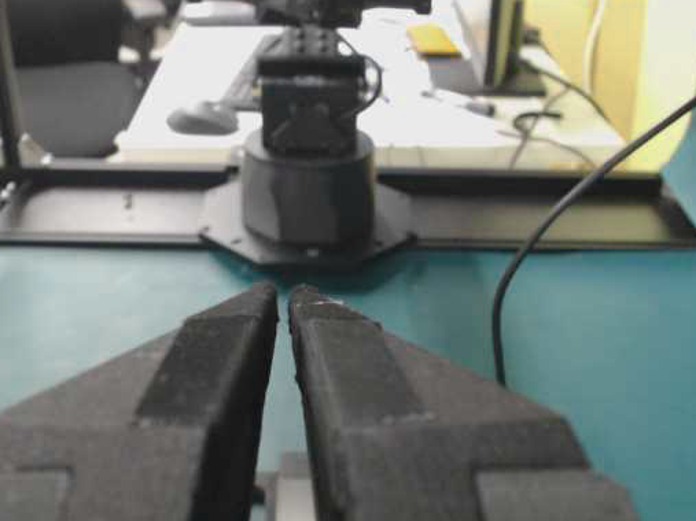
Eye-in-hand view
**What depth does the camera see the surface at (628,204) at (m)? Just the number.**
0.940

**Please determine how far apart the surface at (606,4) and the surface at (637,340) are. I need it in m. Just the number.**
1.203

**The surface at (201,47) to the surface at (526,135), how far (m)? Just the number.**
0.579

**If you measured from the camera, would the surface at (526,135) or the surface at (346,67) be closer?**
surface at (346,67)

